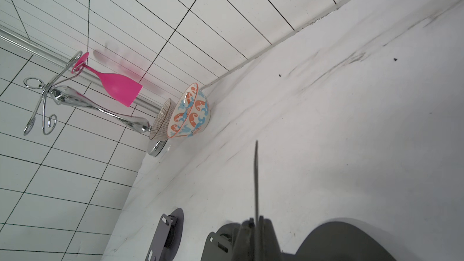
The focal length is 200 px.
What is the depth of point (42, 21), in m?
0.528
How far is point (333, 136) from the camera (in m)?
0.191
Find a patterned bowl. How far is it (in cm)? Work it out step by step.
Position in the image: (190, 114)
Edges: (179, 136), (203, 94)
Apparent span = √((203 − 179)² + (136 − 94)²) = 48 px
Actual span ≈ 9.2 cm
Distance = focal length × actual span ÷ apparent span = 200 × 9.2 ÷ 48 = 38.3 cm
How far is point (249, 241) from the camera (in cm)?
7.7
